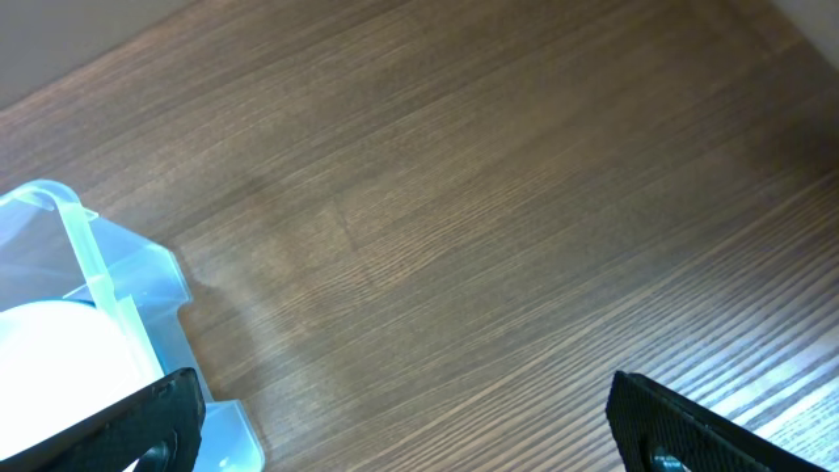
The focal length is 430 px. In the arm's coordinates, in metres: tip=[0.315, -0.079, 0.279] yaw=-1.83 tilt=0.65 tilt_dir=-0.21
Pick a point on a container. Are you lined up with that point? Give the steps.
Container: pixel (92, 281)
Spot straight below the gripper: (428, 345)
Offset right in the image ≈ -0.215 m
Offset up in the image ≈ 0.042 m
Image right, in the arm's axes = (cos(yaw), sin(yaw)) = (cos(-1.83), sin(-1.83)) = (-0.256, -0.967)
Image up, in the arm's axes = (-sin(yaw), cos(yaw)) = (0.967, -0.256)
Move = offset right × image right + offset up × image up = -0.215 × (-0.256, -0.967) + 0.042 × (0.967, -0.256) = (0.096, 0.197) m
Goal = tip + move = (0.315, -0.079) + (0.096, 0.197) = (0.411, 0.118) m
Length of the move = √(0.096² + 0.197²) = 0.219 m
Lined up (within 0.02 m)? 0.219 ≥ 0.02, so no
